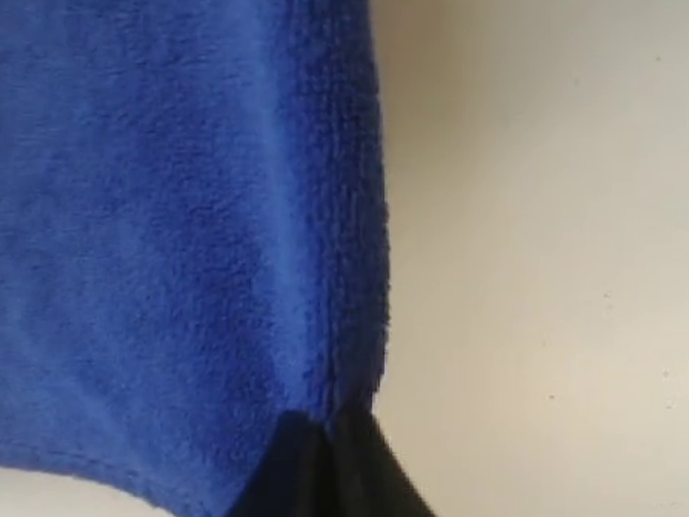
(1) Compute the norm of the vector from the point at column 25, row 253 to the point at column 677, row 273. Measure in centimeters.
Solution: 15.9 centimeters
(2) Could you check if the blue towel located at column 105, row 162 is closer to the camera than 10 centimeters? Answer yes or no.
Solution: No
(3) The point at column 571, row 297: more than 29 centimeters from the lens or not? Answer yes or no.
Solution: No
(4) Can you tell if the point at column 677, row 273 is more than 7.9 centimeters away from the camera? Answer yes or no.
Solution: Yes
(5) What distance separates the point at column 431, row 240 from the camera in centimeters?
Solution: 18.2 centimeters
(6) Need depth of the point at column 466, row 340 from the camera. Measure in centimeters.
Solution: 18.8 centimeters
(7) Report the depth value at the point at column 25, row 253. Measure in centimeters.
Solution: 17.1 centimeters
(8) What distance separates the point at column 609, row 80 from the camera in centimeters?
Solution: 18.4 centimeters
